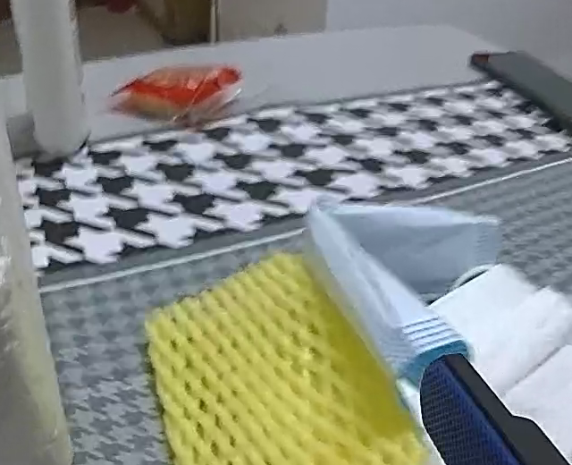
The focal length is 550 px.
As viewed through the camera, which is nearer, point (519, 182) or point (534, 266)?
point (534, 266)

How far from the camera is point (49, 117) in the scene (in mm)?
300

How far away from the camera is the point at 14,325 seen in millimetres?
111

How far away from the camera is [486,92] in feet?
1.449

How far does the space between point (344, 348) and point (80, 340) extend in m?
0.105

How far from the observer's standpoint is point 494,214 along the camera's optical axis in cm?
29.4

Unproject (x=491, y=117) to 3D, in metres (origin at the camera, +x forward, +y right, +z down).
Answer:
(0.398, 0.160, -0.085)

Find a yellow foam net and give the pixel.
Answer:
(267, 435)

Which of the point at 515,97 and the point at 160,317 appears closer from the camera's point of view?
the point at 160,317

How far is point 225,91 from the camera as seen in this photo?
1.196ft

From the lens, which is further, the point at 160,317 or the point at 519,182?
the point at 519,182

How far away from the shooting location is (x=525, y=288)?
211 mm

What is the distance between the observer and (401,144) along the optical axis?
0.353 meters

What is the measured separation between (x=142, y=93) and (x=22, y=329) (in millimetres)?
273

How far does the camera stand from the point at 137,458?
16.7 centimetres

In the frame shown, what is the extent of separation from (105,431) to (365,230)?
0.120m

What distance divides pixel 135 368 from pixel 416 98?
31.1 centimetres

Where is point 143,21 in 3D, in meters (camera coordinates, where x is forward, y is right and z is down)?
(3.148, -0.856, -1.311)
